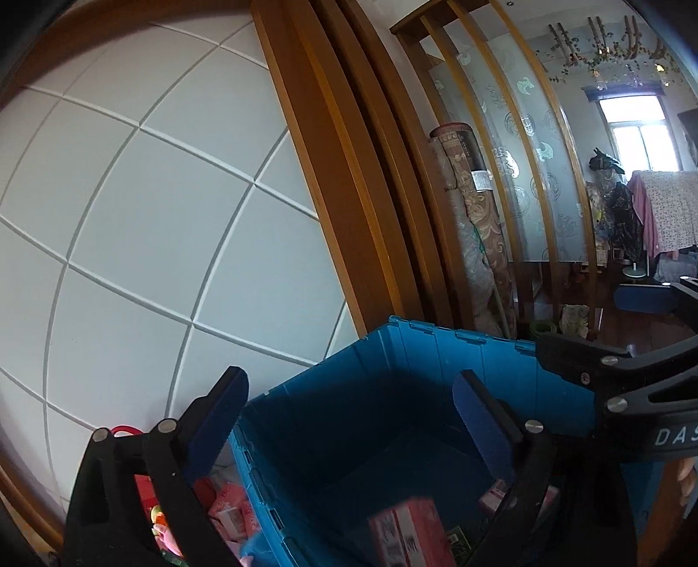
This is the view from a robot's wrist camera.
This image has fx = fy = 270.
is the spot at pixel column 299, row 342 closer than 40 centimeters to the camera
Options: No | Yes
No
